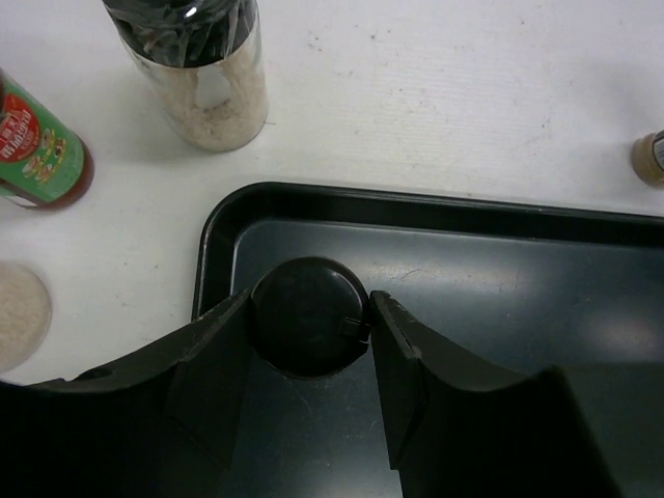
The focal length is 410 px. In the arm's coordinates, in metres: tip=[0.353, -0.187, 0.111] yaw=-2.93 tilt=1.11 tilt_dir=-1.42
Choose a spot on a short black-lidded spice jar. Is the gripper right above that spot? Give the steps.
Short black-lidded spice jar: at (302, 334)
Where the gripper would land: (311, 299)
Gap right in the image ≈ -0.004 m
Gap up in the image ≈ -0.013 m
Image right, in the arm's axes = (cos(yaw), sin(yaw)) = (cos(-2.93), sin(-2.93)) = (-0.978, -0.210)
Image up, in the arm's axes = (-sin(yaw), cos(yaw)) = (0.210, -0.978)
Move = gap right × image right + gap up × image up = -0.004 × (-0.978, -0.210) + (-0.013) × (0.210, -0.978) = (0.001, 0.014) m
Goal = tip + move = (0.353, -0.187) + (0.001, 0.014) = (0.354, -0.173) m
Length of the move = √(0.001² + 0.014²) = 0.014 m
Lined up (within 0.02 m)? 0.014 < 0.02, so yes
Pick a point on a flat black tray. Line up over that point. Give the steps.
Flat black tray: at (498, 270)
Where the gripper would land: (311, 299)
Gap right in the image ≈ 0.129 m
Gap up in the image ≈ 0.030 m
Image right, in the arm's axes = (cos(yaw), sin(yaw)) = (cos(-2.93), sin(-2.93)) = (-0.978, -0.210)
Image up, in the arm's axes = (-sin(yaw), cos(yaw)) = (0.210, -0.978)
Move = gap right × image right + gap up × image up = 0.129 × (-0.978, -0.210) + 0.030 × (0.210, -0.978) = (-0.120, -0.056) m
Goal = tip + move = (0.353, -0.187) + (-0.120, -0.056) = (0.233, -0.243) m
Length of the move = √((-0.120)² + (-0.056)²) = 0.132 m
Lined up already (within 0.02 m)? 0.132 ≥ 0.02, so no
